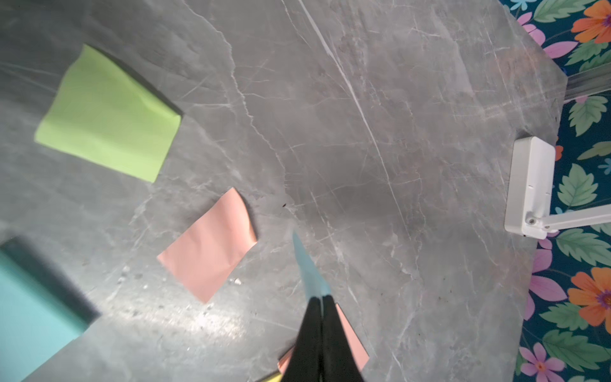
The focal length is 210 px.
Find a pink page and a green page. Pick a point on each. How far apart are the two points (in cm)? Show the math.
Pink page: at (208, 250), depth ≈ 17.4 cm
Green page: at (107, 122), depth ≈ 16.3 cm
Offset across the image ≈ 11.8 cm
Depth offset = 17.4 - 16.3 = 1.1 cm
Distance = √(offset across the image² + depth offset²) = √(11.8² + 1.1²) = 11.9 cm
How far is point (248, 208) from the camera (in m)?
0.200
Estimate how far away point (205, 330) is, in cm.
18.6
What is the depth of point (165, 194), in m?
0.176
